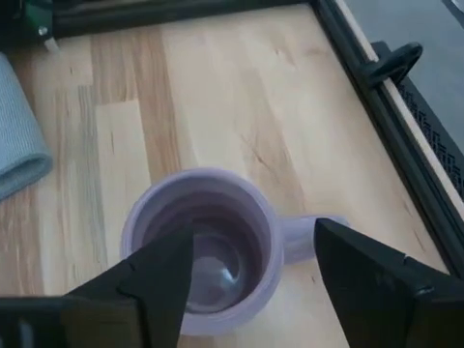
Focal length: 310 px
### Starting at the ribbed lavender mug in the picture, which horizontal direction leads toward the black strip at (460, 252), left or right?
right

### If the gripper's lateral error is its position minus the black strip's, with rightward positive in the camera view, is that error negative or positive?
negative

